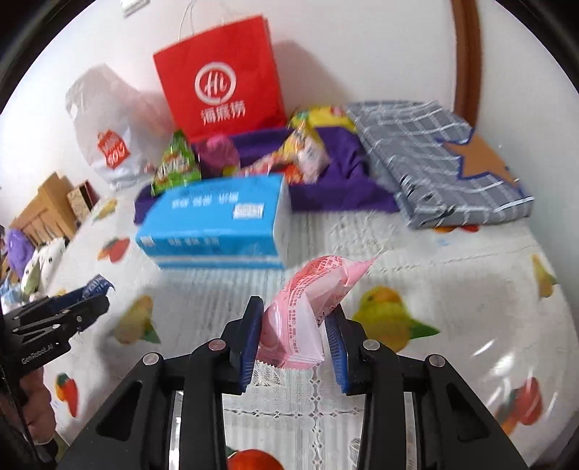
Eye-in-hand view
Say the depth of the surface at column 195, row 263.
around 21.3 centimetres
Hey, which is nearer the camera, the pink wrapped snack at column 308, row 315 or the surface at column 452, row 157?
the pink wrapped snack at column 308, row 315
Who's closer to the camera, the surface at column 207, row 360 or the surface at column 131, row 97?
the surface at column 207, row 360
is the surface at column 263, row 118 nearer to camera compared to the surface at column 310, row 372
nope
